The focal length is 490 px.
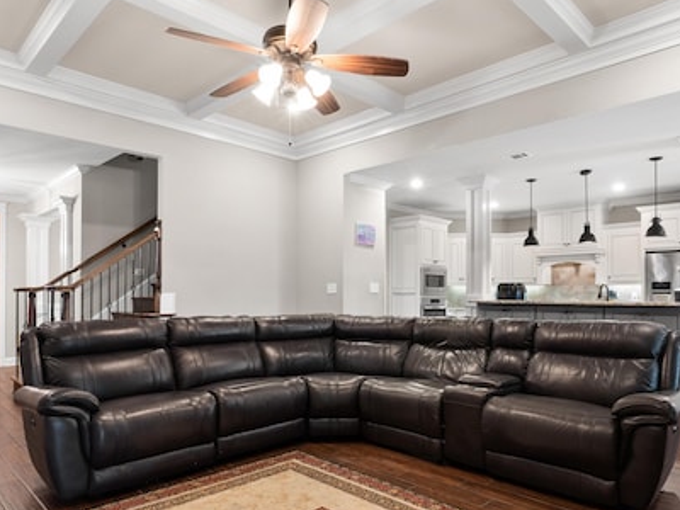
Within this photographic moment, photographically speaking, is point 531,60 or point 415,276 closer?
point 531,60

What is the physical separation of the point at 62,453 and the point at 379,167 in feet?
13.0

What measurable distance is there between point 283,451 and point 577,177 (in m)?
5.48

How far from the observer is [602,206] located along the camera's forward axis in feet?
26.7

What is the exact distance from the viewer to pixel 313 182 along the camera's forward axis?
20.1ft

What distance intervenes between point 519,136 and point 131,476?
13.1 ft

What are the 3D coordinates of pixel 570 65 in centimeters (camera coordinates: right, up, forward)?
(180, 146, 382)

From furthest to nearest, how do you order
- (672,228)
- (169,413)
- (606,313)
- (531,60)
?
(672,228), (606,313), (531,60), (169,413)

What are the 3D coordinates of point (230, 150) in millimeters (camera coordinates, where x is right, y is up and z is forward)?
(-1225, 1173, 5733)

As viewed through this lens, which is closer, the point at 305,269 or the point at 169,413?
the point at 169,413

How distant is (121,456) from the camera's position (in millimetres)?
2797

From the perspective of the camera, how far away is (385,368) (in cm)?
418

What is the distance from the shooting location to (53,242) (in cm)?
823

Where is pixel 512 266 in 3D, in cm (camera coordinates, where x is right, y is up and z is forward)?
(332, -22, 925)

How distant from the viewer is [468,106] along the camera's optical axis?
4550 mm

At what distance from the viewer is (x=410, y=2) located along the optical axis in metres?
3.18

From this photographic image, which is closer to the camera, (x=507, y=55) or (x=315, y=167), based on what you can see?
(x=507, y=55)

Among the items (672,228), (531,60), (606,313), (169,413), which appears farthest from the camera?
(672,228)

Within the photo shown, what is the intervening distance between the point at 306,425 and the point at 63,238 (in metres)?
4.48

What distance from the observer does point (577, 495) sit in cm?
256

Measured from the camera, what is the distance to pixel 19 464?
328 cm

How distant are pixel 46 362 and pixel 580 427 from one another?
3.19m

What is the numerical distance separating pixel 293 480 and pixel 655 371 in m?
2.31
